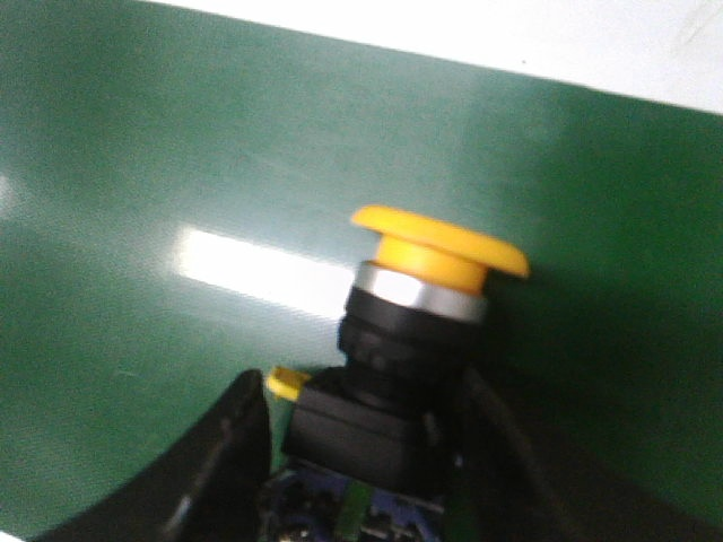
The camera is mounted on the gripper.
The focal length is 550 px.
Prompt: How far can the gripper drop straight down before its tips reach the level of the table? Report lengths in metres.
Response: 0.021 m

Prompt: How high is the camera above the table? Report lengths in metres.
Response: 0.139 m

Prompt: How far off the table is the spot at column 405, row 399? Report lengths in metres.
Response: 0.038 m

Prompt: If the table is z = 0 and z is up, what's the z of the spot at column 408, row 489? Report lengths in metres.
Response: 0.041 m

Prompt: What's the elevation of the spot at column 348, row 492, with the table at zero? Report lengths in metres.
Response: 0.039 m

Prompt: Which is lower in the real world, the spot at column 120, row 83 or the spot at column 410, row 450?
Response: the spot at column 120, row 83

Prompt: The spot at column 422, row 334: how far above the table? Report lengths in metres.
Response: 0.039 m

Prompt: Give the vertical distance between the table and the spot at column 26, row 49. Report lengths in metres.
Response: 0.000 m

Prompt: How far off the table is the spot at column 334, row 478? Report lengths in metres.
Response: 0.039 m

